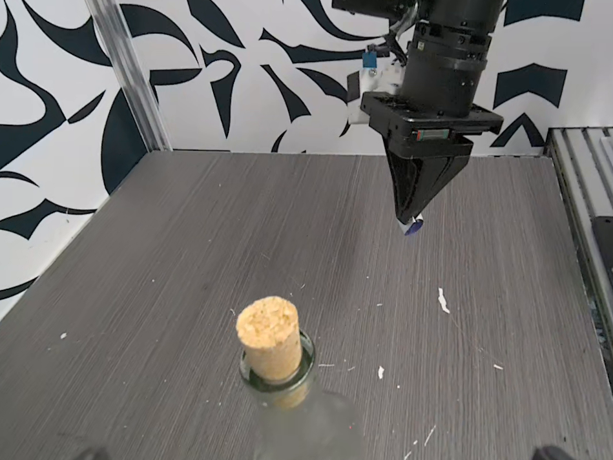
Distance of the spot at pixel [425, 178] from the lens, in cm? Format: JSON
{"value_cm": 33.8}
what's the real distance the spot at pixel [303, 11] to the spot at pixel [195, 402]
(Unit: cm) Format: JSON
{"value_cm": 53.8}
distance from camera to the spot at pixel [172, 192], in cm? Format: JSON
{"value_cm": 74.7}
How far from the camera would you say the spot at pixel [219, 105] is, in cm? Format: JSON
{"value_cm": 79.5}
Need to know how much deeper the spot at pixel [95, 25] is than the spot at pixel [195, 402]. (Unit: cm) Format: JSON
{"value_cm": 27.2}
How far does the spot at pixel [303, 11] lie from the point of view of this shot, in cm? Format: JSON
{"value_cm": 66.6}
Estimate depth: the spot at pixel [595, 132]. (Unit: cm) Format: JSON
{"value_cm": 66.3}
